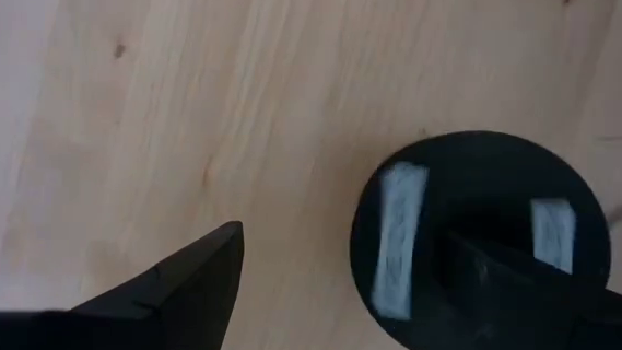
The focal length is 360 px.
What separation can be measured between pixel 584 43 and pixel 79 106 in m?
0.196

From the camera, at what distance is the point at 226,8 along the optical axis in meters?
0.140

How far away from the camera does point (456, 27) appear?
127mm

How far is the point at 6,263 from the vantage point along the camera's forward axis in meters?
0.158

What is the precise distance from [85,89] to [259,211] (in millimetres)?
93

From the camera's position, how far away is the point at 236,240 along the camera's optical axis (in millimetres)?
98

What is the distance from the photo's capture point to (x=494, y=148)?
0.104 m

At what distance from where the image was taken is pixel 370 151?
13.2 cm

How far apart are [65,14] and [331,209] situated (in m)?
0.142

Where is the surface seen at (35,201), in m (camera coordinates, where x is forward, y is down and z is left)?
(0.155, 0.012, 0.123)

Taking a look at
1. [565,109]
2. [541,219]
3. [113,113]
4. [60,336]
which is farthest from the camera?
[113,113]

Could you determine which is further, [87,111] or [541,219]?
[87,111]

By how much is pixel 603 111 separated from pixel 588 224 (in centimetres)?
4.7

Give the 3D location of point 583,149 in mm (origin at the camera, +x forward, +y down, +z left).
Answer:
(121, -9, -94)

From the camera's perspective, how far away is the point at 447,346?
4.06 inches

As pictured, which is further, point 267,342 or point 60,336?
point 267,342

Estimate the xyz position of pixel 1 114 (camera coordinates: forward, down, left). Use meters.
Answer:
(0.157, -0.027, 0.139)

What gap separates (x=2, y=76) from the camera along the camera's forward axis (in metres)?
0.157

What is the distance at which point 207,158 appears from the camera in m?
0.142

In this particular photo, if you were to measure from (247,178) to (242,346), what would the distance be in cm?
6.7

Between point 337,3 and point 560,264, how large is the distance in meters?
0.113

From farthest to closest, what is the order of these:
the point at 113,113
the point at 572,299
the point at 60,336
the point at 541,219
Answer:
the point at 113,113
the point at 541,219
the point at 572,299
the point at 60,336

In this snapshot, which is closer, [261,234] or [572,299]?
[572,299]
